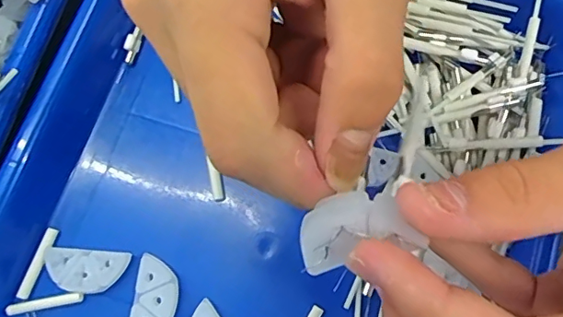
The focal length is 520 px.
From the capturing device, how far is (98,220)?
0.27 m

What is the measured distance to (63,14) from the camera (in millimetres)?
264

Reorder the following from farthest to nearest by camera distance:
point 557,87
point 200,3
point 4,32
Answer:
1. point 4,32
2. point 557,87
3. point 200,3

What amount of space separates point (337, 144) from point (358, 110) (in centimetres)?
1.1

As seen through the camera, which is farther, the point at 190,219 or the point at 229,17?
the point at 190,219

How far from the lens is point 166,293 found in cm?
24.9

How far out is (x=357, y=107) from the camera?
0.430 ft

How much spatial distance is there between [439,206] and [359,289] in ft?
0.44

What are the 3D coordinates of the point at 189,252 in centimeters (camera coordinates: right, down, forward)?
(-4.4, 4.5, 25.5)

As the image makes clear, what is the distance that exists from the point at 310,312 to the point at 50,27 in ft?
0.62

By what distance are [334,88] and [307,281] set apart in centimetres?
13.8

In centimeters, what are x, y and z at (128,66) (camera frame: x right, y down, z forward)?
(-8.1, -4.9, 28.1)

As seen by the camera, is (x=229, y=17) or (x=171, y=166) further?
(x=171, y=166)

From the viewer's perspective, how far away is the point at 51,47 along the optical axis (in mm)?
260

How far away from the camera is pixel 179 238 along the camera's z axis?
25.8 centimetres

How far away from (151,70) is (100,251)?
0.314 feet

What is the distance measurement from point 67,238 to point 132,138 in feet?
0.19

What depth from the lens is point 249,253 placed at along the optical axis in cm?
25.4

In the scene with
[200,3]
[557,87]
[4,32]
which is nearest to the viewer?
[200,3]

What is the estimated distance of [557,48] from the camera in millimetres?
248

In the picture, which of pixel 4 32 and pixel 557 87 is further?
pixel 4 32

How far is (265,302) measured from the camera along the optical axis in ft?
0.81

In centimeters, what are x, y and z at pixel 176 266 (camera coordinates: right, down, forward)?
(-5.0, 5.1, 25.3)
